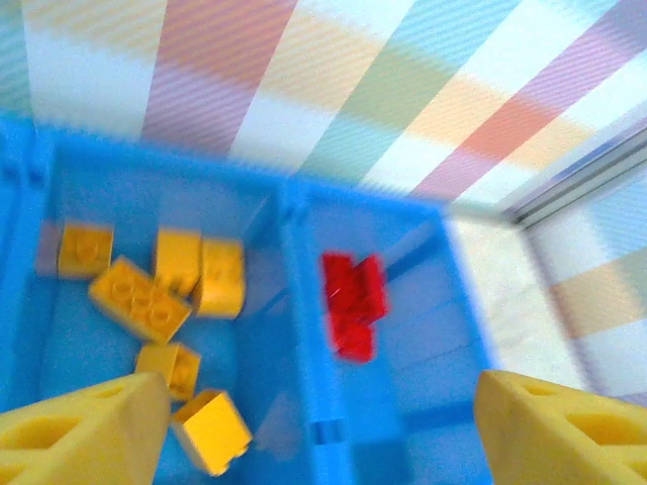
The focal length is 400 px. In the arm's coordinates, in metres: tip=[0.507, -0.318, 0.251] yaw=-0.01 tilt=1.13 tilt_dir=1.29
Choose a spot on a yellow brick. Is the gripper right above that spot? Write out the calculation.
Yellow brick: pixel (210, 429)
Spot straight below the gripper: (147, 471)
Offset right in the picture ~ 0.028 m
Offset up in the picture ~ 0.021 m
Picture right, in the arm's axes = (cos(yaw), sin(yaw)) = (cos(-0.01), sin(-0.01)) = (1.000, -0.010)
Picture up, in the arm's axes = (-sin(yaw), cos(yaw)) = (0.010, 1.000)
Move = offset right * picture right + offset up * picture up = 0.028 * (1.000, -0.010) + 0.021 * (0.010, 1.000) = (0.028, 0.021) m
Target = tip + move = (0.507, -0.318) + (0.028, 0.021) = (0.535, -0.297) m
Distance to move = sqrt(0.028**2 + 0.021**2) = 0.035 m
Lined up (within 0.02 m)? 0.035 >= 0.02, so no
